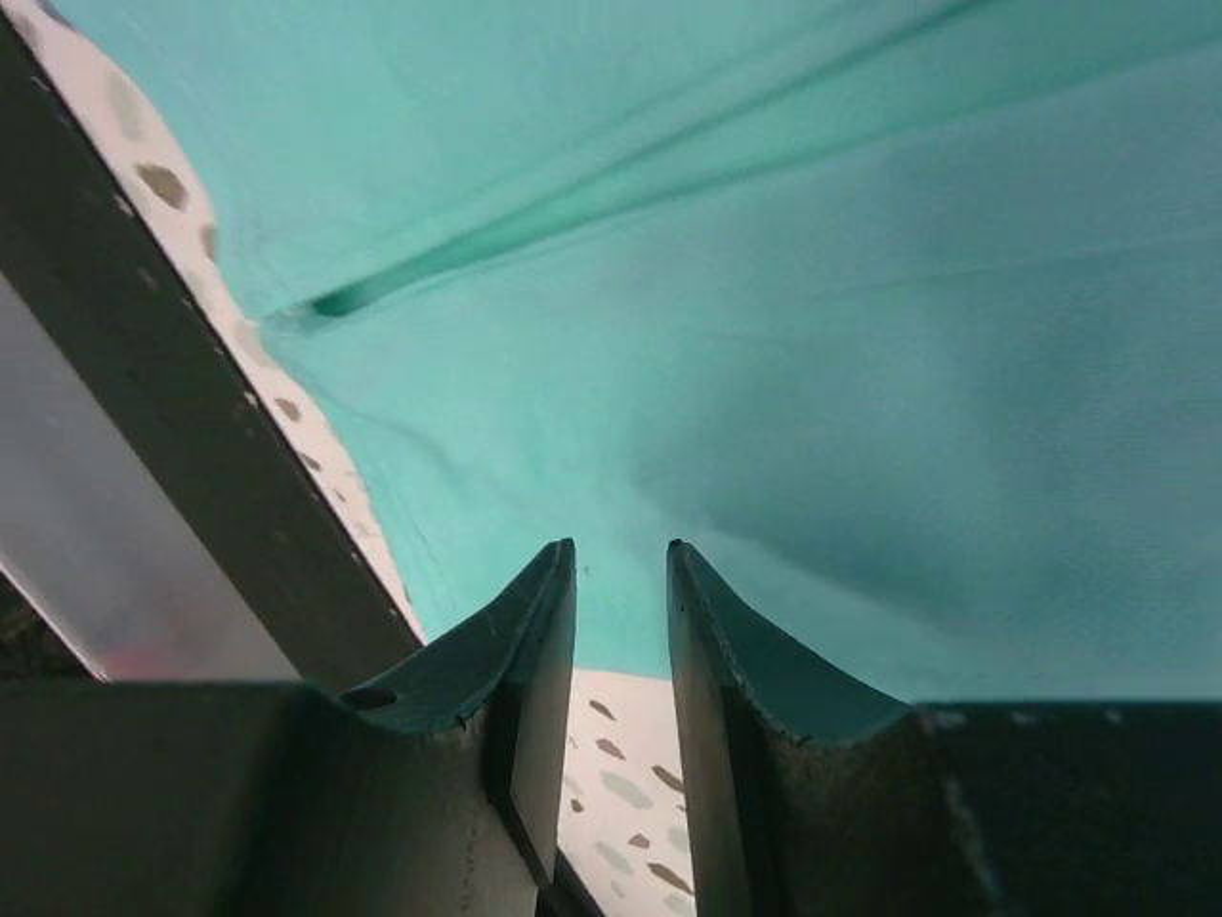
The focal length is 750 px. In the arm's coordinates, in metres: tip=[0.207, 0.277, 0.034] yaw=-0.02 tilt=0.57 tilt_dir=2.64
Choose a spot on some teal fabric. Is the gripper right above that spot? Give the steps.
Teal fabric: pixel (825, 291)
Going straight down, the gripper lands at: (676, 492)
Offset right in the image: about 0.026 m
Offset up in the image: about 0.054 m
Image right, in the arm's axes = (cos(yaw), sin(yaw)) = (cos(-0.02), sin(-0.02)) = (1.000, -0.020)
Image up, in the arm's axes = (-sin(yaw), cos(yaw)) = (0.020, 1.000)
Move = offset right * image right + offset up * image up = 0.026 * (1.000, -0.020) + 0.054 * (0.020, 1.000) = (0.027, 0.053) m
New position = tip + move = (0.207, 0.277) + (0.027, 0.053) = (0.234, 0.330) m
Distance to move = sqrt(0.027^2 + 0.053^2) = 0.059 m
Lined up (within 0.02 m)? 0.059 >= 0.02, so no
